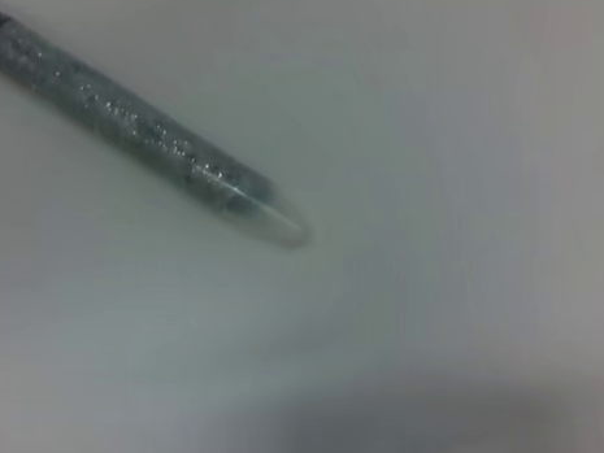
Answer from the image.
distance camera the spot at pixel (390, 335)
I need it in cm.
20.3
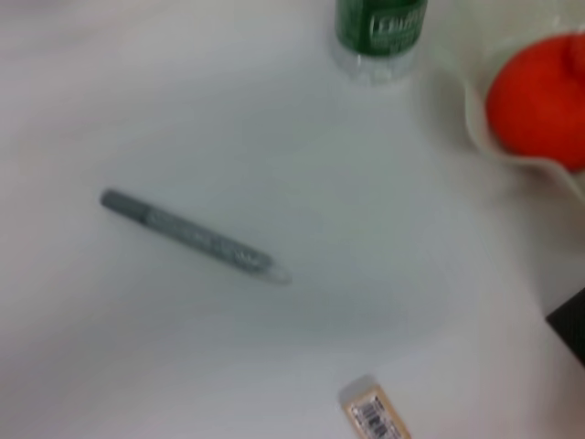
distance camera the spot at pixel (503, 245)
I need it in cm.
33.6
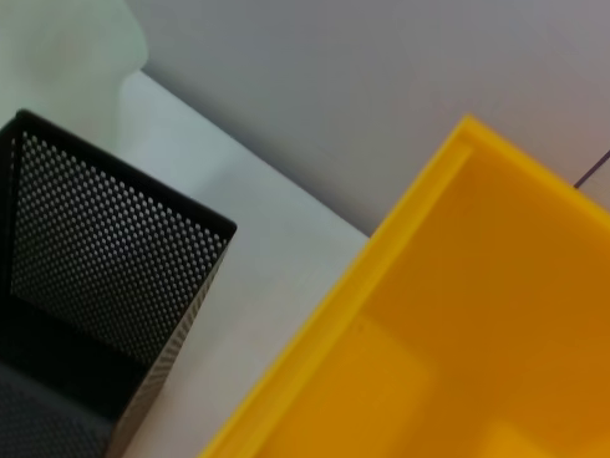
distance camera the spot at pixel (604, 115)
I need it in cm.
29.8
